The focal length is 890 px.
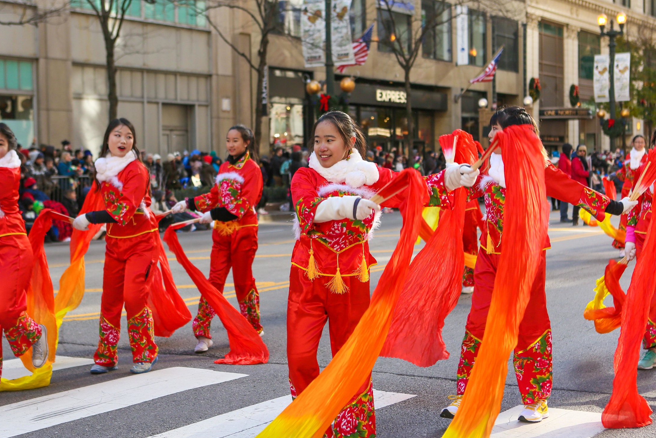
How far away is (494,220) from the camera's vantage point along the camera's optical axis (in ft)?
18.1

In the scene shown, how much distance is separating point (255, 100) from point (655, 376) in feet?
84.6

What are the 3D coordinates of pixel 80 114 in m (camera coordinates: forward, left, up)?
(26.94, 7.38, 3.11)

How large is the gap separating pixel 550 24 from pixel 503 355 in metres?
49.2

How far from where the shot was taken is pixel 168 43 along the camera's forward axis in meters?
29.1

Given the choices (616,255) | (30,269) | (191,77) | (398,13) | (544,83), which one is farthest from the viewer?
(544,83)

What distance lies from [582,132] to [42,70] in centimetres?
3733

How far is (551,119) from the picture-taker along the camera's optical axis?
49703 millimetres

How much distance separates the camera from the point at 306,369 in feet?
15.2

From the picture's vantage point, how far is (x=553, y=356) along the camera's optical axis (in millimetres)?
7380

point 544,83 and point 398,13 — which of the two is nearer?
point 398,13

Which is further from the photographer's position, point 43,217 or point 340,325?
point 43,217

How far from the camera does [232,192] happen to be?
7949 millimetres

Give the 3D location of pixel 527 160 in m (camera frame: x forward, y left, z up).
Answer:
(5.08, -1.13, 0.33)

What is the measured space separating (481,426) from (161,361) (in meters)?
3.91

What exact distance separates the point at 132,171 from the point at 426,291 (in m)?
2.83

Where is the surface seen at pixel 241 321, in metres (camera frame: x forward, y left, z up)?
(7.34, 0.71, -0.84)

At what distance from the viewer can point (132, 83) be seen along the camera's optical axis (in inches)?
1119

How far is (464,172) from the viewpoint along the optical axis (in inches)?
187

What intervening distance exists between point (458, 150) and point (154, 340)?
11.1ft

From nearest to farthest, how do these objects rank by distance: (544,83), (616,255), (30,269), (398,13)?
(30,269) → (616,255) → (398,13) → (544,83)

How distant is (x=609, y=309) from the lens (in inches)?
287

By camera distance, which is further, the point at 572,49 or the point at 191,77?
the point at 572,49
